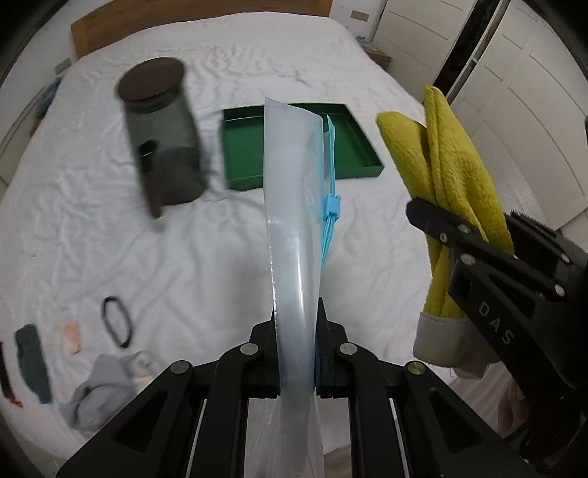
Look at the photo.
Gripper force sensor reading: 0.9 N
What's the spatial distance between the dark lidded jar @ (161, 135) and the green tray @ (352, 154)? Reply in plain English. Going straight from the dark lidded jar @ (161, 135) to the green tray @ (352, 154) covers 0.379 m.
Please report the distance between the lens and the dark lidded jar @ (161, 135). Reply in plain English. The estimated depth of the dark lidded jar @ (161, 135) from the camera is 0.205 m.
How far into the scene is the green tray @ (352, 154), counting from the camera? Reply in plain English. The camera depth at the green tray @ (352, 154) is 0.450 m.
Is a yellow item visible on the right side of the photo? Yes, a yellow item is visible on the right side.
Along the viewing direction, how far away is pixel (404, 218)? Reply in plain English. The range from the camera to pixel (404, 218) is 0.413 m.
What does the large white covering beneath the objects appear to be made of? Fabric or thin sheeting
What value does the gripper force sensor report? 0.9 N
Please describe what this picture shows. A black gripper extends over a white-covered surface holding several scattered items, with a translucent white strip in the centre and a yellow plush-like item beside a robotic arm on the right.
